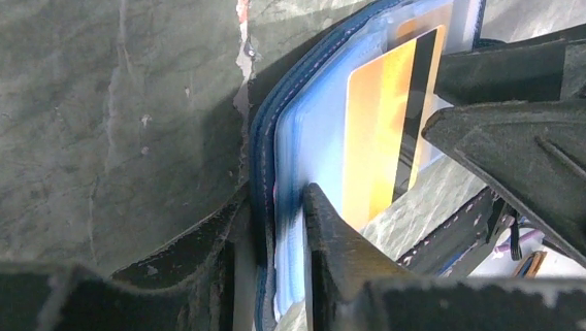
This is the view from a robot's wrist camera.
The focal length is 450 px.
depth of point column 428, row 149
Measure in inches.
8.3
depth of point column 459, row 141
Measure in inches.
6.0
depth of point column 538, row 117
Measure in inches.
5.5
depth of point column 131, row 19
Measure in inches.
3.9
depth of point column 512, row 210
Measure in inches.
16.5
depth of point column 583, row 127
Measure in inches.
5.5
Is point column 216, row 1 less than 6 inches from the camera?
yes
Point column 538, row 117 to point column 216, row 1, how far in inches?
4.1
